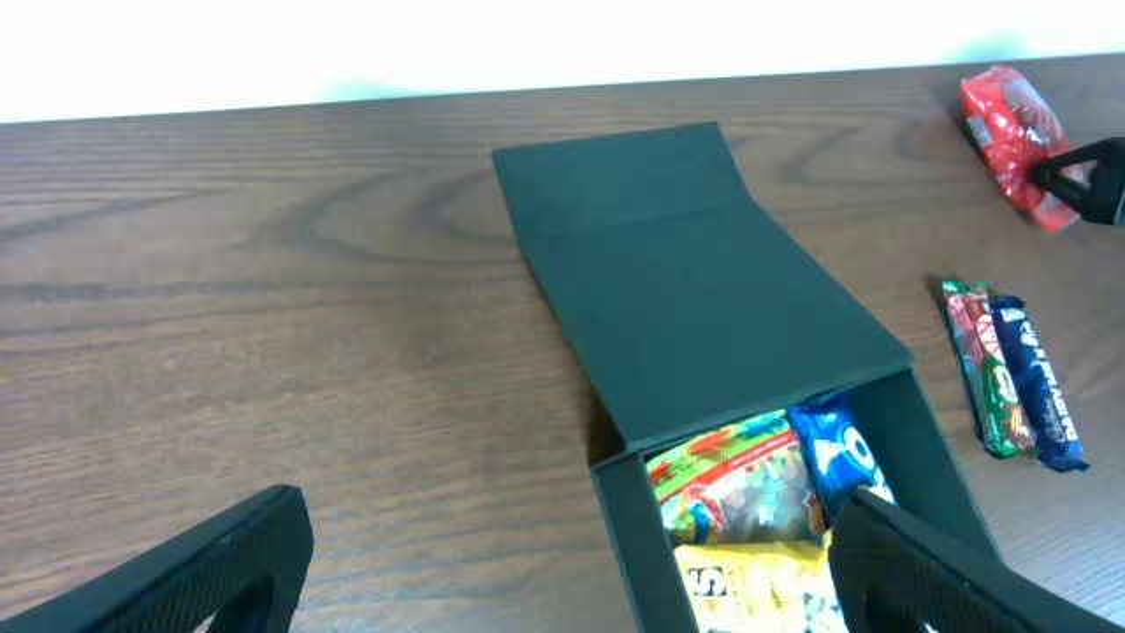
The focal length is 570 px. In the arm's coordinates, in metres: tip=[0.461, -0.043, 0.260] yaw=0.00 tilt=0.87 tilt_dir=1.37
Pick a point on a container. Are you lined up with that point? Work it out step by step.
Container: at (705, 280)
Where the gripper would land if lowered vertically: (461, 540)
Error right in the image ≈ 0.150 m
Error up in the image ≈ 0.168 m
Image right, in the arm's axes = (cos(yaw), sin(yaw)) = (cos(0.00), sin(0.00)) = (1.000, 0.000)
Image up, in the arm's axes = (-sin(yaw), cos(yaw)) = (0.000, 1.000)
Move = error right * image right + error up * image up = 0.150 * (1.000, 0.000) + 0.168 * (0.000, 1.000) = (0.150, 0.168) m
Goal = tip + move = (0.461, -0.043) + (0.150, 0.168) = (0.611, 0.125) m
Distance to move = sqrt(0.150^2 + 0.168^2) = 0.225 m
Lined up (within 0.02 m)? 0.225 >= 0.02, so no
